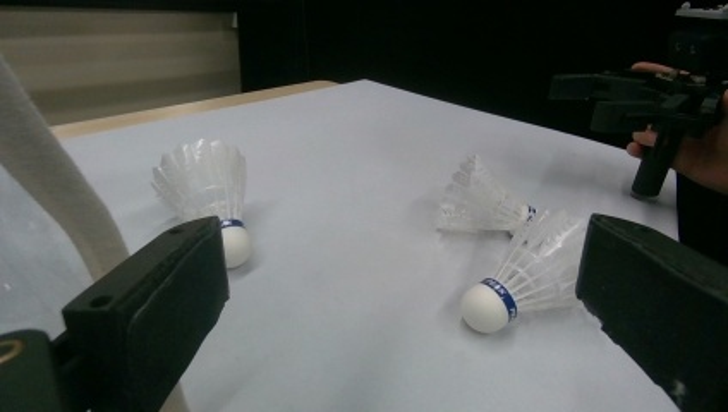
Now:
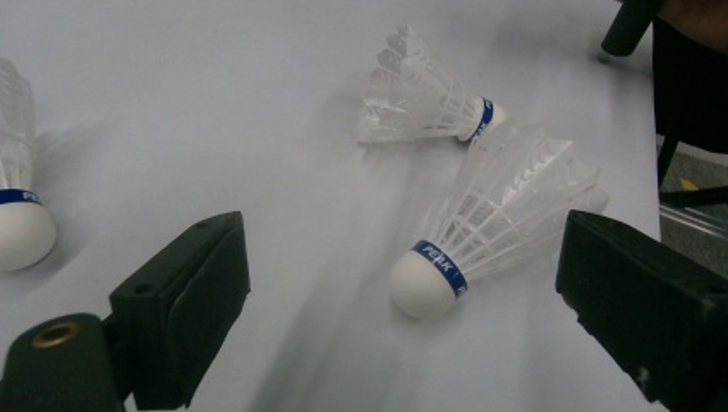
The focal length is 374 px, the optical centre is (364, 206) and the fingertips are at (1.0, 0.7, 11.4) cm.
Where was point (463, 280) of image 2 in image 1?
[514, 304]
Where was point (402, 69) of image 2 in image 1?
[470, 179]
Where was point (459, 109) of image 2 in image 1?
[510, 210]
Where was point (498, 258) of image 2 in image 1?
[539, 292]
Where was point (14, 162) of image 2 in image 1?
[235, 205]
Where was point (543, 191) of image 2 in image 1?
[567, 247]
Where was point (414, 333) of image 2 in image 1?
[478, 345]
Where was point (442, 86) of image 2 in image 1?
[498, 193]
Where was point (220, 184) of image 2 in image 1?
[342, 243]
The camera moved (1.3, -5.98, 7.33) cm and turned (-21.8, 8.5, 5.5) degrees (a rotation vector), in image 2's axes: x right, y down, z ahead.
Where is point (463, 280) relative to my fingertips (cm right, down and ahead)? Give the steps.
In image 1: (514, 304)
Lens distortion: small
With the camera's turn undone = (514, 304) rotated by (21.8, -8.5, -5.5) degrees = (452, 147)
Parallax in y = 147 - 280 = -133 px
Pixels from centre = 147 - 206 = -59 px
Depth = (focal length * move down - pixels from centre * move ahead) / parallax = (374 * (-5.98) - (-59) * 7.33) / (-133) = (-2236.52 - (-432.47)) / (-133) = -1804.05 / (-133) = 13.6 cm
Right of the camera = (x - centre x) * depth / focal length = (463 - 364) * 13.6 / 374 = 3.6 cm
Down from the camera = (y - centre y) * depth / focal length = (280 - 206) * 13.6 / 374 = 2.7 cm
From the fingertips = (right, down, depth) - fingertips = (3.6, 2.7, 13.6) - (1.0, 0.7, 11.4) = (2.6, 2.0, 2.2) cm
Would closing now pinch that exact spot? no
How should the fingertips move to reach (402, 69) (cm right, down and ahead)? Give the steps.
In image 1: (470, 179)
Lens distortion: small
With the camera's turn undone = (470, 179) rotated by (21.8, -8.5, -5.5) degrees = (409, 19)
Parallax in y = 19 - 69 = -50 px
Pixels from centre = 19 - 206 = -187 px
Depth = (focal length * move down - pixels from centre * move ahead) / parallax = (374 * (-5.98) - (-187) * 7.33) / (-50) = (-2236.52 - (-1370.71)) / (-50) = -865.81 / (-50) = 17.3 cm
Right of the camera = (x - centre x) * depth / focal length = (402 - 364) * 17.3 / 374 = 1.8 cm
Down from the camera = (y - centre y) * depth / focal length = (69 - 206) * 17.3 / 374 = -6.3 cm
From the fingertips = (right, down, depth) - fingertips = (1.8, -6.3, 17.3) - (1.0, 0.7, 11.4) = (0.8, -7.0, 5.9) cm
Would closing now pinch that exact spot? no
